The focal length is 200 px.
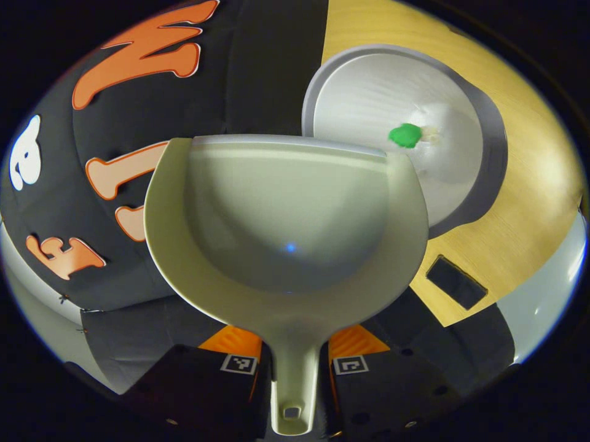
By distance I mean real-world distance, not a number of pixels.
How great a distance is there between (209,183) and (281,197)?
6.2 cm

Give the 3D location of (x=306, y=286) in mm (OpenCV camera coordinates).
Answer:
(10, 58, 145)

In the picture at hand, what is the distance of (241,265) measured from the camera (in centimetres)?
14.8

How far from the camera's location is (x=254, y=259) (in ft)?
0.49

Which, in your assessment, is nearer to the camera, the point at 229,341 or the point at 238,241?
the point at 229,341

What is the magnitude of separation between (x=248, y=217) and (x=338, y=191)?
77 millimetres

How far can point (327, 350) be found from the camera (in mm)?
76

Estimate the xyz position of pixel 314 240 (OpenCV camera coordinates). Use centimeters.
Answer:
(1.6, 1.8, 15.6)

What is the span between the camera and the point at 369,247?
154mm

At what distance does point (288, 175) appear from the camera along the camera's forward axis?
154 millimetres

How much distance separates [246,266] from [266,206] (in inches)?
2.23

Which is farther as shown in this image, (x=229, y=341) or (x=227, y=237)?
(x=227, y=237)

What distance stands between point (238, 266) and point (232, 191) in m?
0.07

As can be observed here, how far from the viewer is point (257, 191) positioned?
15.3cm

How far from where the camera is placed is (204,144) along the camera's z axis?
14.8 cm

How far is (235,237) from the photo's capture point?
154 mm

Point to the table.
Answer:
[538,202]
